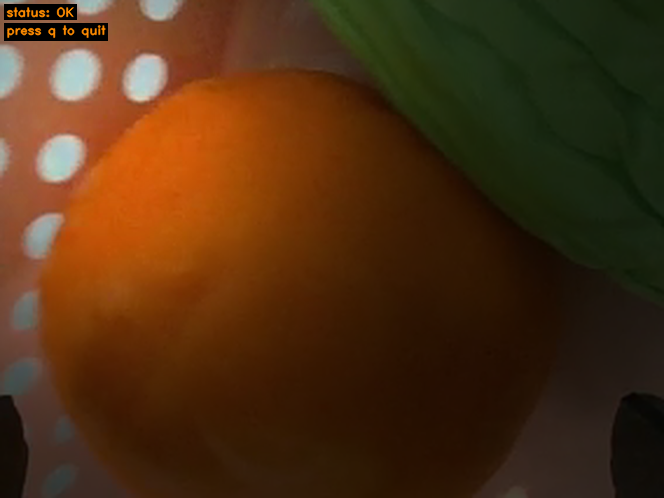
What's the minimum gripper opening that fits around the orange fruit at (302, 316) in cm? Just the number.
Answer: 7.5
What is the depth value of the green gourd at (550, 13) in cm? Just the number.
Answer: 11.2
